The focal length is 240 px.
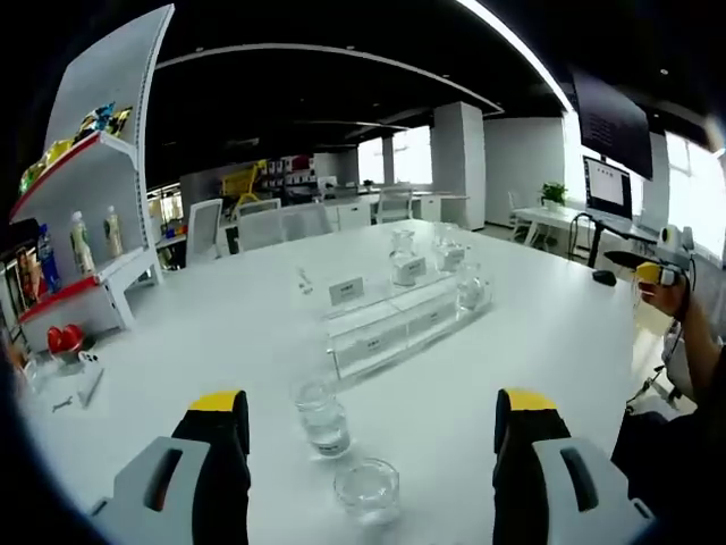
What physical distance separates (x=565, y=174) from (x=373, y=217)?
3.986 meters

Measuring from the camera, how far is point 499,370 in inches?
11.14

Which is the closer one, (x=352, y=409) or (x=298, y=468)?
(x=298, y=468)

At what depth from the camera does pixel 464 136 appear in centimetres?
357.3

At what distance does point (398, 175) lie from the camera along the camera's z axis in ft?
18.992

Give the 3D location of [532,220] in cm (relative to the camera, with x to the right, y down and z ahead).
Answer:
(156.4, -54.1, 189.2)

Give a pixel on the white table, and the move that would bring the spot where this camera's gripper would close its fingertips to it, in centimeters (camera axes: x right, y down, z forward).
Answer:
(227, 329), offset (-28.0, 5.4, 28.1)

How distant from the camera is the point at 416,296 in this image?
38.7 cm

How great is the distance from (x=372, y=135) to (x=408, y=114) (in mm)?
1608

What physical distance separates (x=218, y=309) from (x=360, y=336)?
38.5cm

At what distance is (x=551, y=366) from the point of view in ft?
0.868

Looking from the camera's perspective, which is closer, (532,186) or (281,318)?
(281,318)

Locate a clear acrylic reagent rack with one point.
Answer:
(397, 320)

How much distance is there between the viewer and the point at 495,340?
0.345m

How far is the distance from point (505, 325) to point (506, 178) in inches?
210.17

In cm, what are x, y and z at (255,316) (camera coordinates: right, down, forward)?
(-23.8, 8.1, 45.4)

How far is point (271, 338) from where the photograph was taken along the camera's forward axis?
0.385 m

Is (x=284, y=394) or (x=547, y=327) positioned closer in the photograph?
(x=284, y=394)

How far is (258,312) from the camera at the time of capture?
46.7 centimetres
